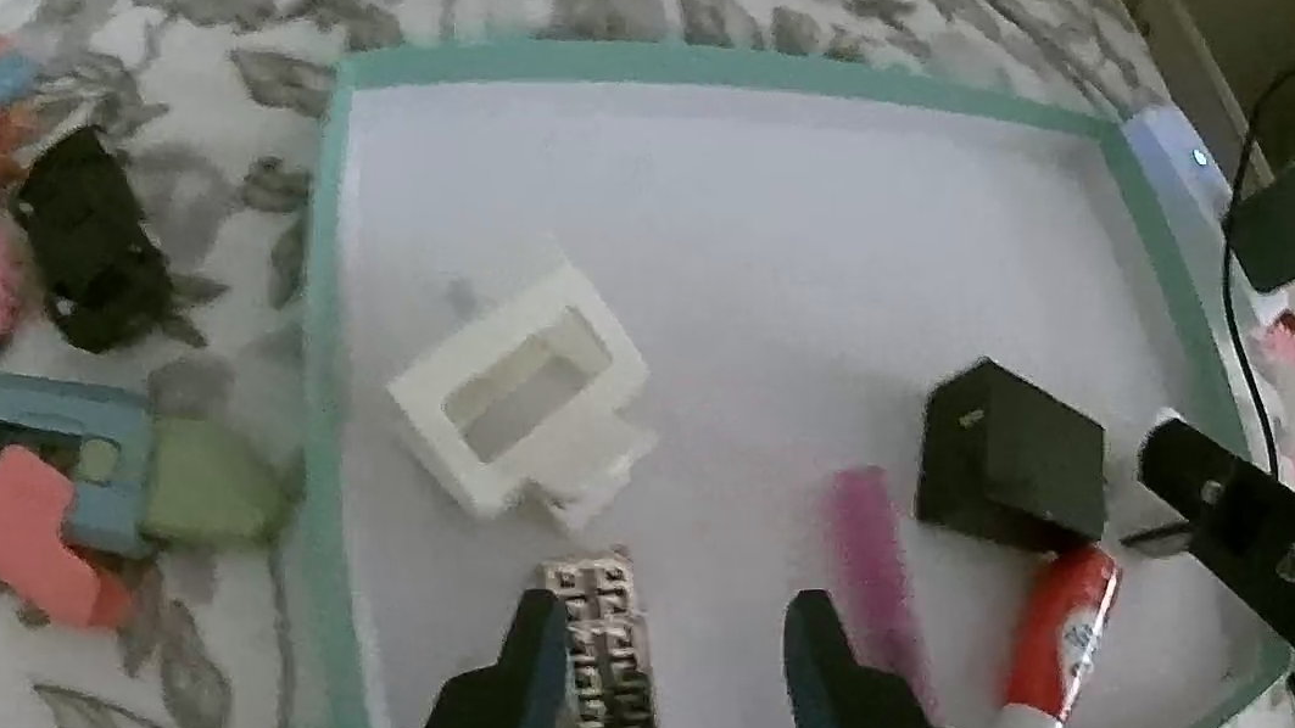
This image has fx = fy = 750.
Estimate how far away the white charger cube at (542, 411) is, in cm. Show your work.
Real size ≈ 5.3 cm
Opposite edges: (442, 484), (635, 346)
Size in the image = √((635 − 442)² + (484 − 346)²) = 237 px
Depth = focal length × real size / size in the image = 750 × 5.3 / 237 = 16.8 cm
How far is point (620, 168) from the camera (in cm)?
21.4
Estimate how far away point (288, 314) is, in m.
0.18
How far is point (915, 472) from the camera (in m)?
0.21
